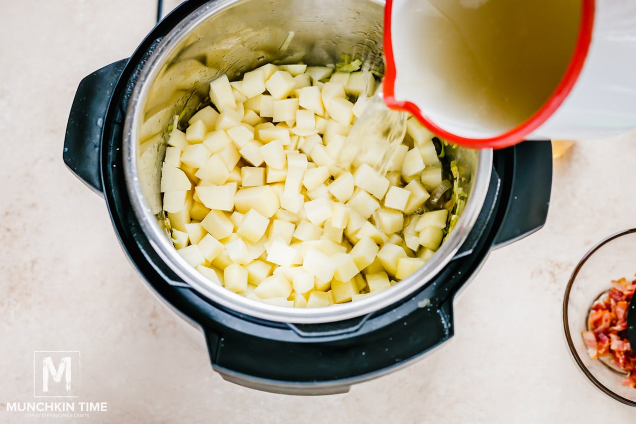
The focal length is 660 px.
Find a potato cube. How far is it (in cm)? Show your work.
Pixel: (257, 200)
Opposite edges: (234, 197), (279, 203)
Span in the image = sqrt((279 - 234)**2 + (203 - 197)**2) = 45 px
Physical span ~ 2.8 cm
Distance from the camera = focal length * physical span / span in the image = 660 * 2.8 / 45 = 41.1 cm
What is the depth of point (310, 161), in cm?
43.4
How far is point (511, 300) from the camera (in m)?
0.447
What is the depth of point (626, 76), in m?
0.267
